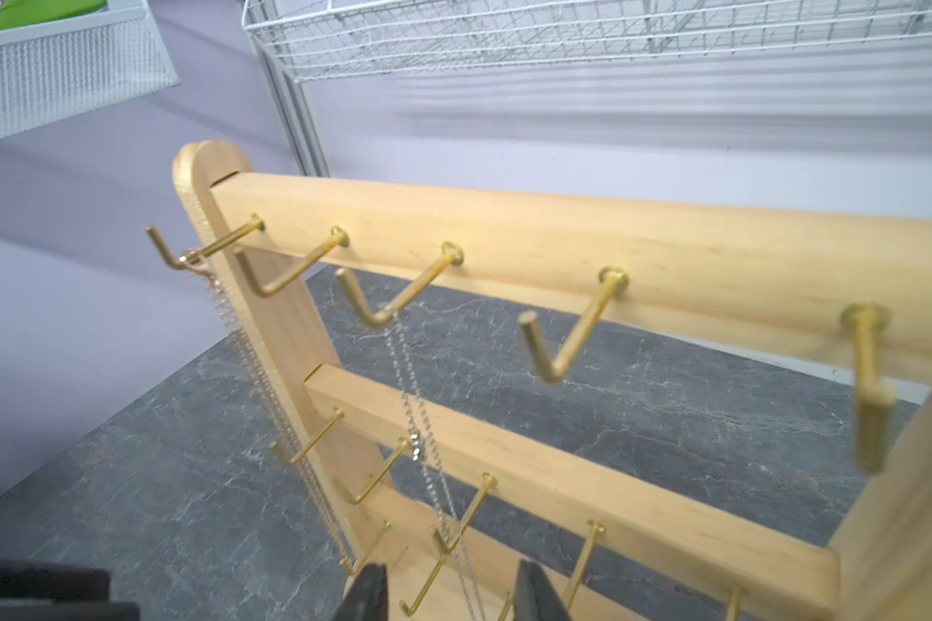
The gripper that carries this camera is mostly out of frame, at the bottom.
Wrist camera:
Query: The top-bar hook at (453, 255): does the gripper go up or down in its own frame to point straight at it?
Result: up
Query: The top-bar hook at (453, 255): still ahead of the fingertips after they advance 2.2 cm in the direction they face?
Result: yes
